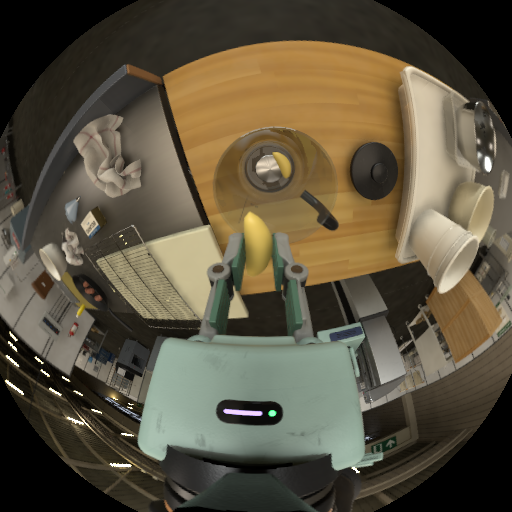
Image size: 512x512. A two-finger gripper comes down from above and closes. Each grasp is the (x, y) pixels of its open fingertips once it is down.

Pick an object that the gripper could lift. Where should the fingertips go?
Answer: [[252, 176], [291, 159]]

